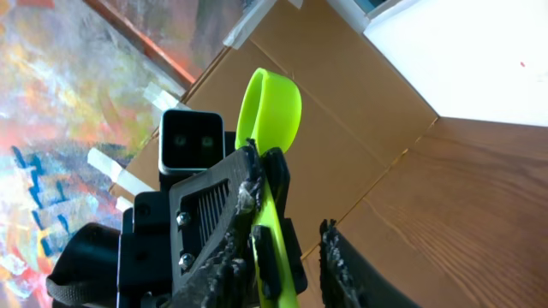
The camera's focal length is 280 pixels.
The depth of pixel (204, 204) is 0.137m.
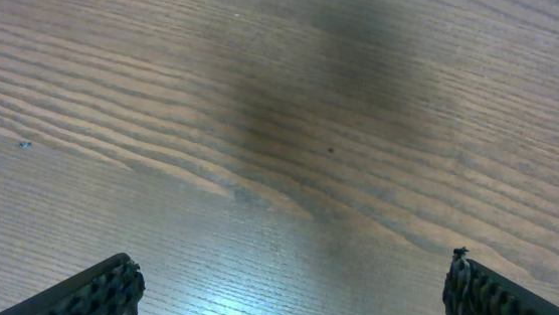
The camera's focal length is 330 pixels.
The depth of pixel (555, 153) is 0.234m.
